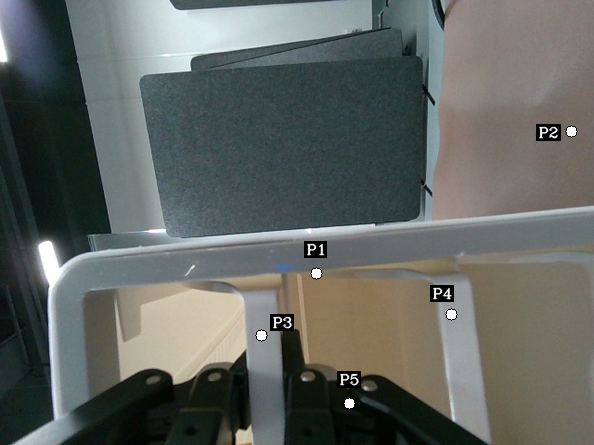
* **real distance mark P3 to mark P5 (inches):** 1.4
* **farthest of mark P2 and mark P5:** mark P2
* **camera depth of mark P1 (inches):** 4.7
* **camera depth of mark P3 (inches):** 4.7
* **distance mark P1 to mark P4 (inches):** 2.0
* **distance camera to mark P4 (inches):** 4.9
